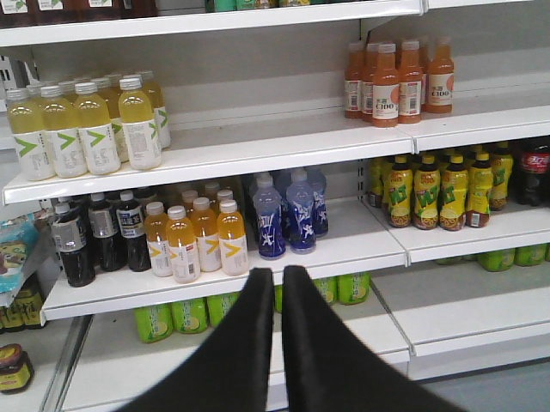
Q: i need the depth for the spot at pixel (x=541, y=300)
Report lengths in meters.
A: That's 1.262 m.
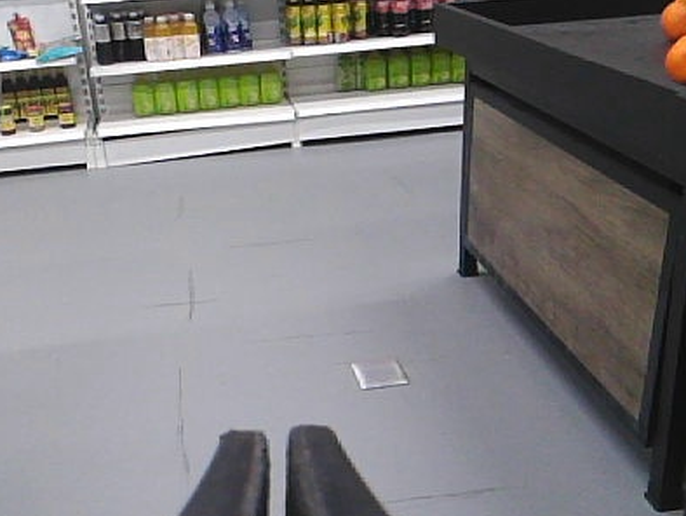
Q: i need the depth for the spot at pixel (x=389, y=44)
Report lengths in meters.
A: That's 4.011 m.
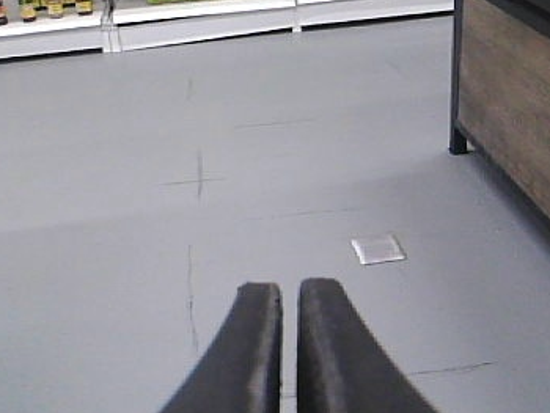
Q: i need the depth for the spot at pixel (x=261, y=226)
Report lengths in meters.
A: That's 2.131 m.
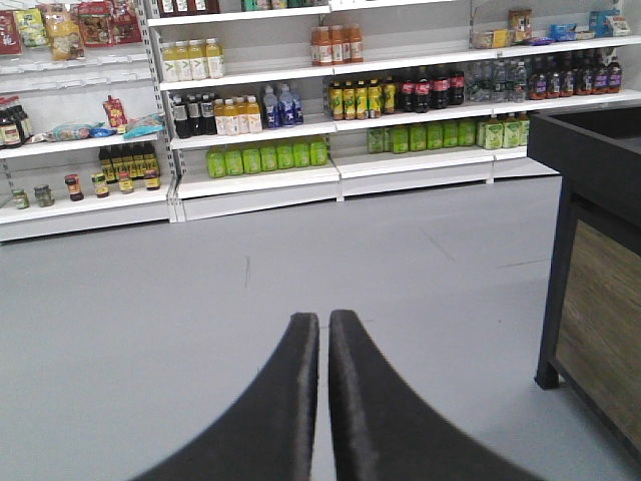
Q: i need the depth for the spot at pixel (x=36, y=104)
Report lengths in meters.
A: That's 2.748 m.
